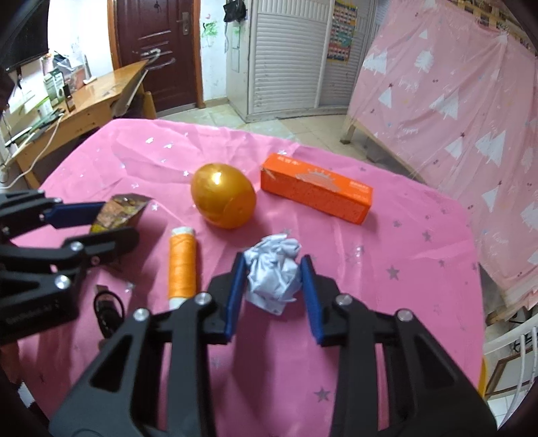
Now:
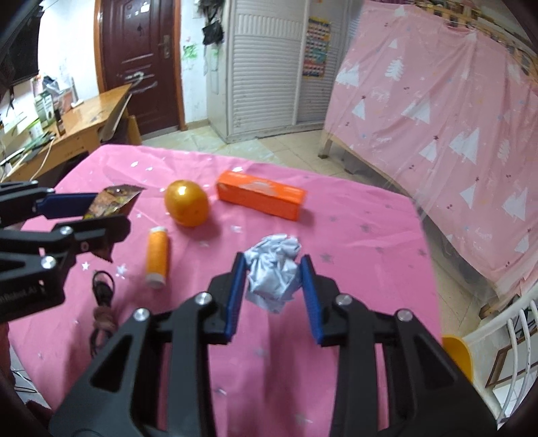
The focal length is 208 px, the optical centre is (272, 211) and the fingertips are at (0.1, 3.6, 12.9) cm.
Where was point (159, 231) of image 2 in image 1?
[184, 233]
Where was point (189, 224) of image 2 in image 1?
[228, 225]
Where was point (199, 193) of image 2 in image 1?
[242, 184]
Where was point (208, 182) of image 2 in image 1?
[246, 166]
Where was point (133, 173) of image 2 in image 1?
[148, 152]
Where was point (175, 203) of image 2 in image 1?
[208, 195]
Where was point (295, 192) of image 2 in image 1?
[362, 189]
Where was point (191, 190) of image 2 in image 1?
[230, 178]
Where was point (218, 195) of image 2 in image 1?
[262, 184]
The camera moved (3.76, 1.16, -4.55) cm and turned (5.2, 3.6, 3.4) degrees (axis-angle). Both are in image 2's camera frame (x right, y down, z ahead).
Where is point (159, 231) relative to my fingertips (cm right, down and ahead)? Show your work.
Same point in image 1: (184, 233)
Lens distortion: large, but it has little effect on this depth
With the camera's turn undone = (184, 233) rotated by (-5.2, -3.6, -3.4) degrees = (169, 259)
Parallax in y = 259 - 231 = 28 px
Pixels from centre = 259 - 211 = 48 px
Depth = (focal length × move down - pixels from centre × move ahead) / parallax = (208 × 1.16 - 48 × (-4.55)) / 28 = (241.28 - (-218.4)) / 28 = 459.68 / 28 = 16.4 cm
Right of the camera ≈ -10.0 cm
Down from the camera ≈ 1.7 cm
From the fingertips = (right, down, depth) - fingertips = (-10.0, 1.7, 16.4) - (0.1, 3.6, 12.9) = (-10.1, -1.9, 3.5) cm
Would the fingertips close on that exact spot? no
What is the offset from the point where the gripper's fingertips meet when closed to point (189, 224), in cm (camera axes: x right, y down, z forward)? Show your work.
Same point in image 1: (228, 225)
Lens distortion: too large to triangulate
Depth by eye ≈ 17.9 cm
Right of the camera ≈ -7.6 cm
Down from the camera ≈ 1.1 cm
From the fingertips = (right, down, depth) - fingertips = (-7.6, 1.1, 17.9) - (0.1, 3.6, 12.9) = (-7.7, -2.5, 5.0) cm
Would the fingertips close on that exact spot? no
